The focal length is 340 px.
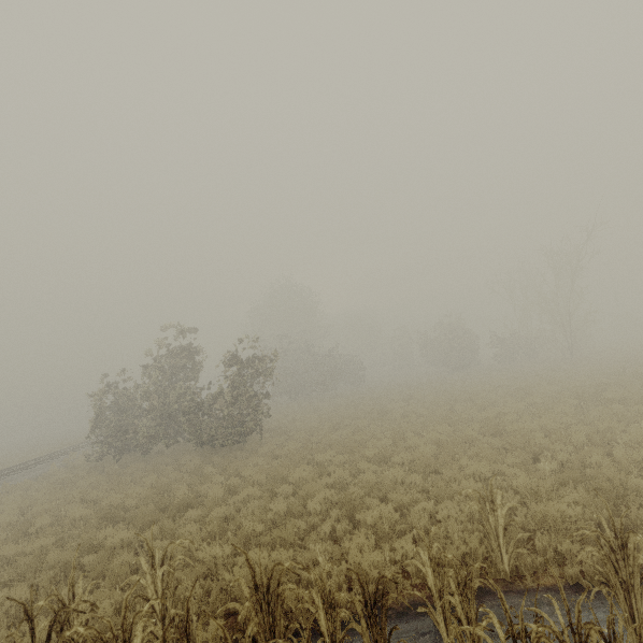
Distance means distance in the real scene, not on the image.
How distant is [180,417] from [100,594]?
12.6 meters

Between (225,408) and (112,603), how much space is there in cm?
1107

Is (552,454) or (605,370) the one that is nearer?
(552,454)

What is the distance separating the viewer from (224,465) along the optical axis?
13.8 meters

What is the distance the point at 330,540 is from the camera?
7225 millimetres

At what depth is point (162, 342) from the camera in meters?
18.1

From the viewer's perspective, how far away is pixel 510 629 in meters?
2.76

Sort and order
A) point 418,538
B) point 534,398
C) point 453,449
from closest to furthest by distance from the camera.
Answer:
point 418,538
point 453,449
point 534,398

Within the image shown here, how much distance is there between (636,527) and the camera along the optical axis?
593cm

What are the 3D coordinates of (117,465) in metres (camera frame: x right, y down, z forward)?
(-10.90, 7.73, 17.97)

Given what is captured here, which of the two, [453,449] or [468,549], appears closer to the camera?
[468,549]

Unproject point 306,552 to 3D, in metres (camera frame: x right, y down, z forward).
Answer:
(-0.29, 4.54, 6.61)

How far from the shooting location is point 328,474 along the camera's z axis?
11.1 metres

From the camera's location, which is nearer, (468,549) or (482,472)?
(468,549)

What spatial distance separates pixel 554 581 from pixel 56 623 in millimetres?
6662

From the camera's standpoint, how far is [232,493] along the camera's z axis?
34.7ft

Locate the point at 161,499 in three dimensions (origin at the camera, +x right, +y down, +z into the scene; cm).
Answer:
(-480, 538, 1009)

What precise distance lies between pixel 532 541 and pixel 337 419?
14.2 m

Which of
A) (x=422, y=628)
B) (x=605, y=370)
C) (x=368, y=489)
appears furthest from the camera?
(x=605, y=370)

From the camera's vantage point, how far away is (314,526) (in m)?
7.72

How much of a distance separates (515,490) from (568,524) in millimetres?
1996
